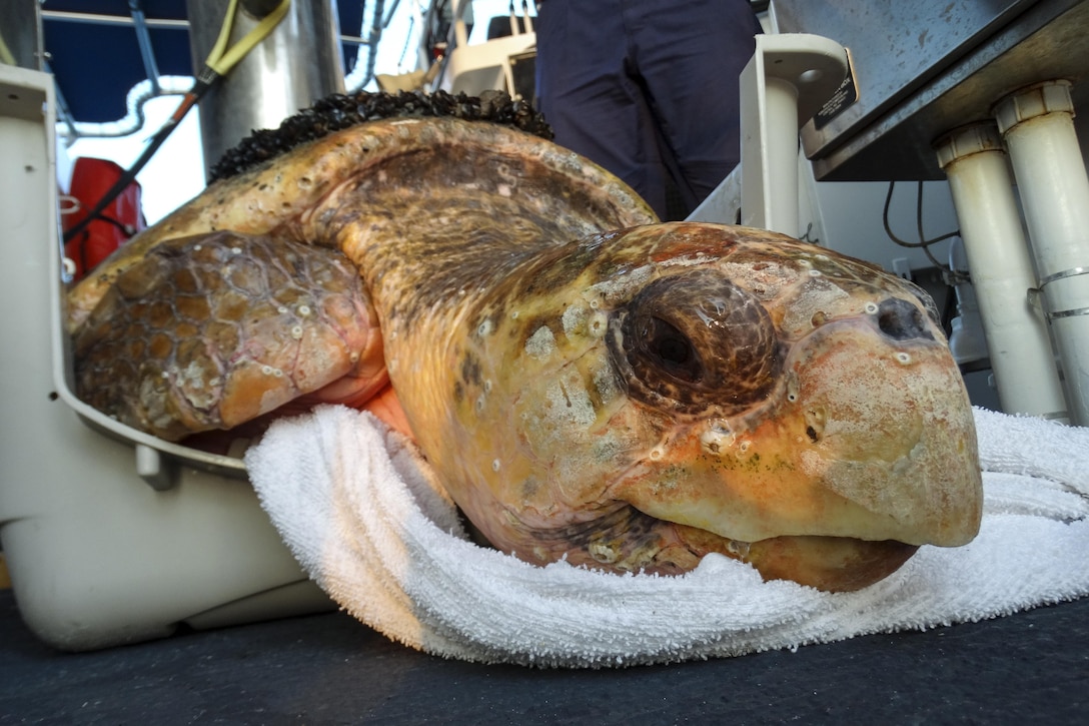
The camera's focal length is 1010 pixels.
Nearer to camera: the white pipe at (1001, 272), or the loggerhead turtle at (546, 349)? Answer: The loggerhead turtle
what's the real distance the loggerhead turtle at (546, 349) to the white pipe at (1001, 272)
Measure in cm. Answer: Approx. 72.1cm
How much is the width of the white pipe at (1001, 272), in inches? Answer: Approx. 2.6in
